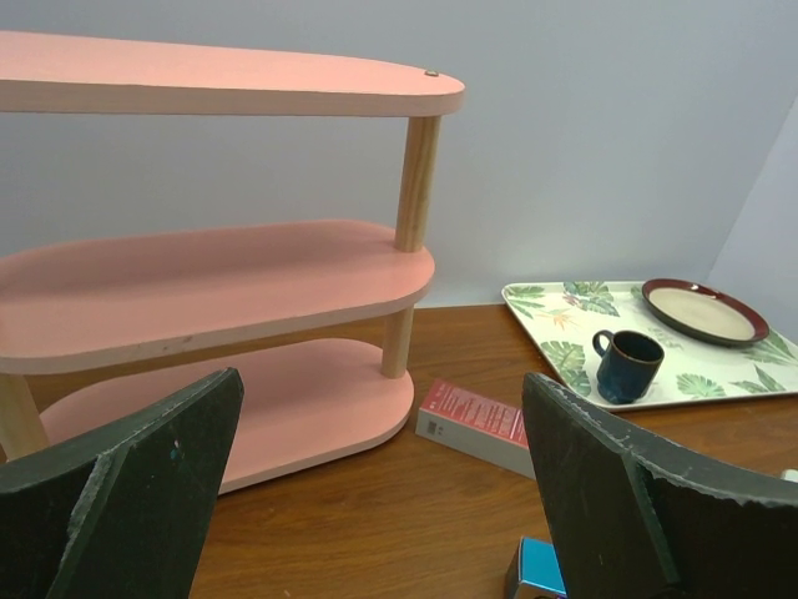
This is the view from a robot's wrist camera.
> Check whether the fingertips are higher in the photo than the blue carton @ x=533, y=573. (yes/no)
Yes.
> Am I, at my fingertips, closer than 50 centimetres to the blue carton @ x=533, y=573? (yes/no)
Yes
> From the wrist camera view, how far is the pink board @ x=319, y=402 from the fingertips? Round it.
It measures 40 centimetres.
